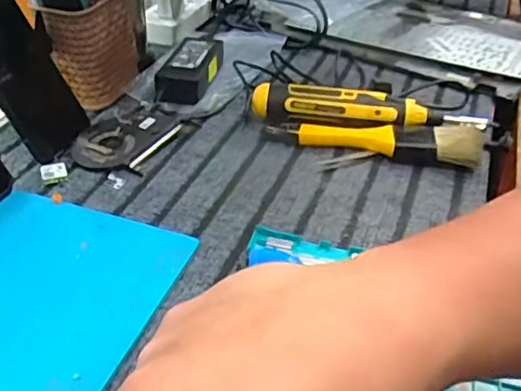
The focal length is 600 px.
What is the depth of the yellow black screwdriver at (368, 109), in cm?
55.9
